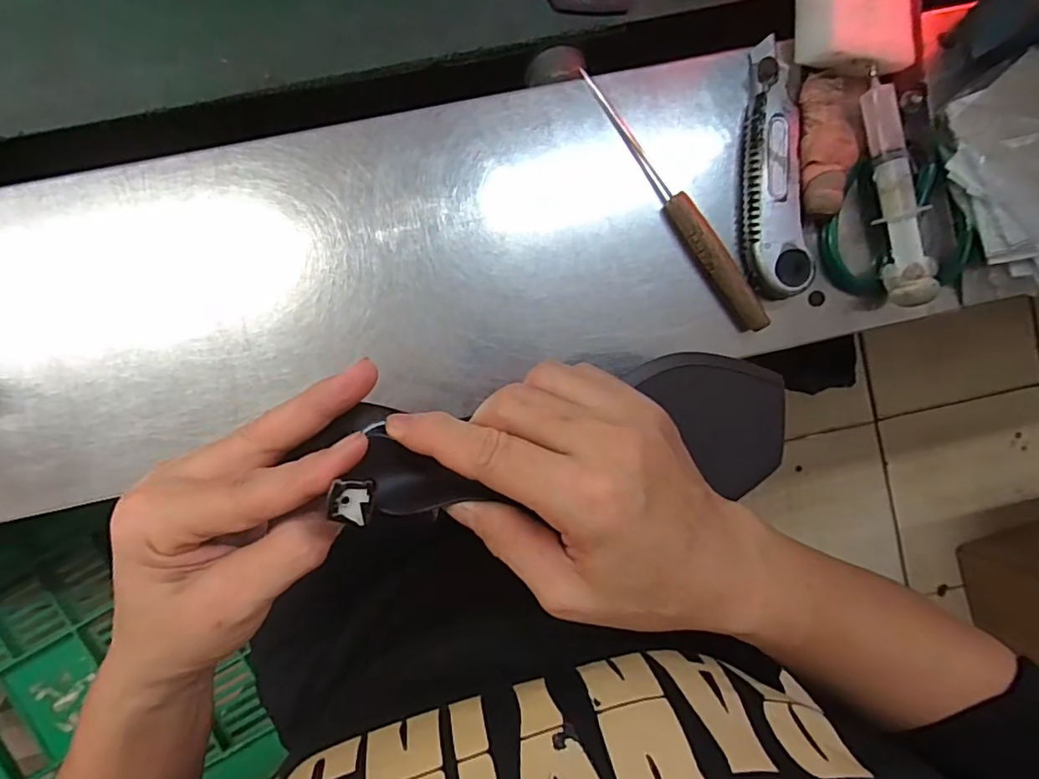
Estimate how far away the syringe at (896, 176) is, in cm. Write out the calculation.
Opposite edges: (873, 67), (914, 306)
True span across the view ≈ 15.6 cm
Span in pixels = √((914 - 873)² + (306 - 67)²) = 242 px
Focal length ≈ 560 px
Distance from the camera = focal length · true span / span in pixels = 560 · 15.6 / 242 = 36.1 cm
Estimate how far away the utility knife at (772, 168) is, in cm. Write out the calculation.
Opposite edges: (760, 42), (780, 300)
True span across the view ≈ 16.5 cm
Span in pixels = √((780 - 760)² + (300 - 42)²) = 259 px
Distance from the camera = focal length · true span / span in pixels = 560 · 16.5 / 259 = 35.7 cm
